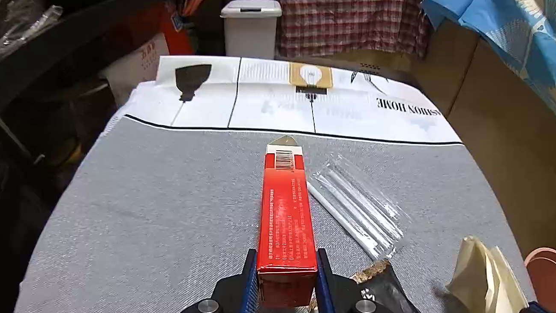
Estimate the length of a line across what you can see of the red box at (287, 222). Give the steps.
True size ≈ 2.4 cm
Edges: (260, 222), (311, 222)
Size in pixels = 311 − 260 = 51 px
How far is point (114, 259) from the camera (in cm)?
16.1
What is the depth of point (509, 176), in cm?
49.2
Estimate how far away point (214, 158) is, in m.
0.245
